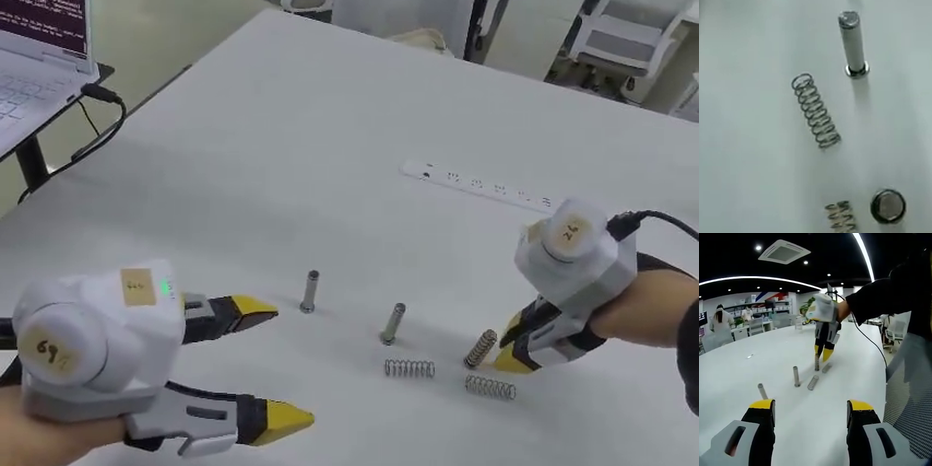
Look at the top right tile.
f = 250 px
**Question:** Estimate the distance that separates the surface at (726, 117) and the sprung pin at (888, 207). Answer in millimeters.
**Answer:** Estimated: 140 millimeters.

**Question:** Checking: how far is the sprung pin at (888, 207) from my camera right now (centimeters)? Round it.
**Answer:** 15 centimeters or so.

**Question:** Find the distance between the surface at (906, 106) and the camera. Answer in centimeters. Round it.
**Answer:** Its depth is about 16 centimeters.

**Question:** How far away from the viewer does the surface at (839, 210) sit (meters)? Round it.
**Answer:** Its depth is about 0.15 meters.

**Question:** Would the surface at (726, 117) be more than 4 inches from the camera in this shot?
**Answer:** Yes

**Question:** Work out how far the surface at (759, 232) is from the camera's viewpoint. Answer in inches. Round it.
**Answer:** 6 inches, roughly.

